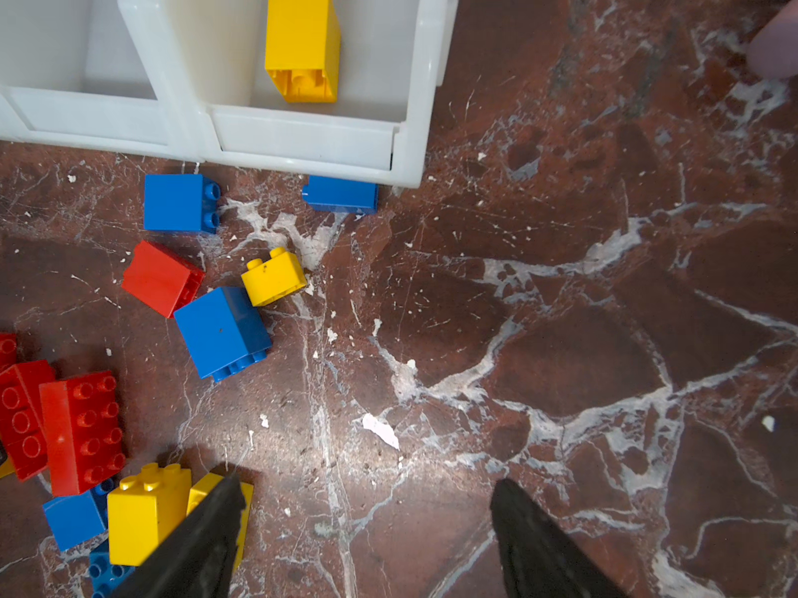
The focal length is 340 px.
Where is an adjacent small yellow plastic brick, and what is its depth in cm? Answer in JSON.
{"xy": [273, 279], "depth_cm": 19.6}
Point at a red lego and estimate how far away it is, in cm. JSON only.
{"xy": [163, 281], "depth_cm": 20.6}
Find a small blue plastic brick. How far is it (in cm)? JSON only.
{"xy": [226, 337], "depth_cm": 18.3}
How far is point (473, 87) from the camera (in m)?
0.193
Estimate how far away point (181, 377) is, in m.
0.223
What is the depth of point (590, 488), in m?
0.188
